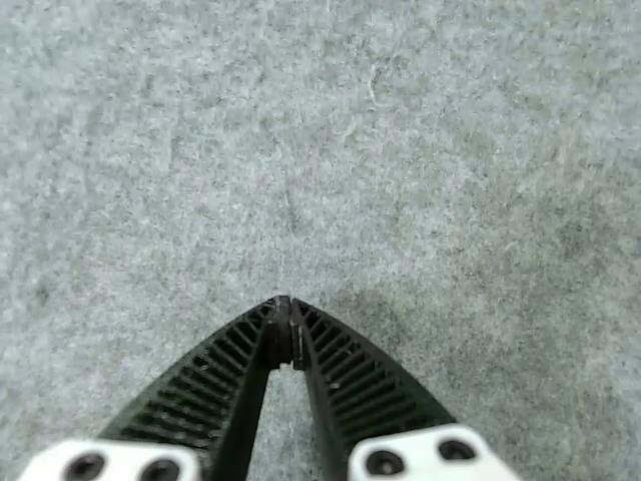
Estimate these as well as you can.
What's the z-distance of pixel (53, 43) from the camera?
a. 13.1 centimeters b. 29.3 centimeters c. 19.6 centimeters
c. 19.6 centimeters
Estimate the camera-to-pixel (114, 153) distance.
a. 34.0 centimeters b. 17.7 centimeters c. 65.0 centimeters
b. 17.7 centimeters
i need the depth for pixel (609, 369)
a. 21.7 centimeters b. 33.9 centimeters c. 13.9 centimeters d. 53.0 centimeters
c. 13.9 centimeters
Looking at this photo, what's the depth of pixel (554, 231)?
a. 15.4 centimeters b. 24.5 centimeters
a. 15.4 centimeters
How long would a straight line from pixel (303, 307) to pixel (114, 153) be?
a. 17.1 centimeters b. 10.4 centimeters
b. 10.4 centimeters
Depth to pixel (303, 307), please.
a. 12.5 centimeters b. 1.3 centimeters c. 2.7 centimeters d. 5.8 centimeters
a. 12.5 centimeters
